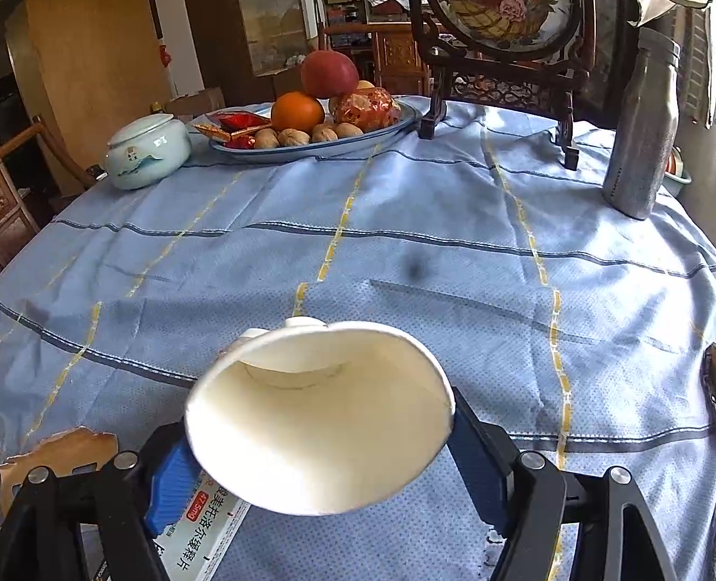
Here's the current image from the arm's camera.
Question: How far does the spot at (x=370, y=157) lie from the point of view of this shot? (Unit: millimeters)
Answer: 366 mm

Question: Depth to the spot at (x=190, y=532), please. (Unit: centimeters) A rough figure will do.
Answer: 10 cm

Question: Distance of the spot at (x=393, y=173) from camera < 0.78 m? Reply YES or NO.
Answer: YES

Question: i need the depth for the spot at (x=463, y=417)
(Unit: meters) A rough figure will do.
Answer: 0.09 m

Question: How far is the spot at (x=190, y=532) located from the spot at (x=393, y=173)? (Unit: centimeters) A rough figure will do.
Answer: 34 cm

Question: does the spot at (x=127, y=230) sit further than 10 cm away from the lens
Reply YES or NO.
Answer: YES

